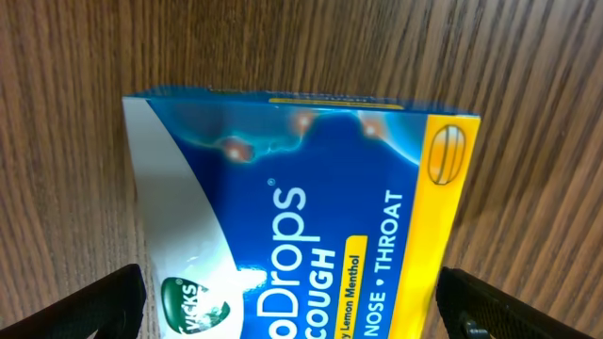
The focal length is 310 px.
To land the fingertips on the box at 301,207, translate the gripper 1 millimetre to the right, 31 millimetres up and 7 millimetres back.
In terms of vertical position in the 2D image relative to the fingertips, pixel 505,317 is further down.
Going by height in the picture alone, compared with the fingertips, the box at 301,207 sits higher.
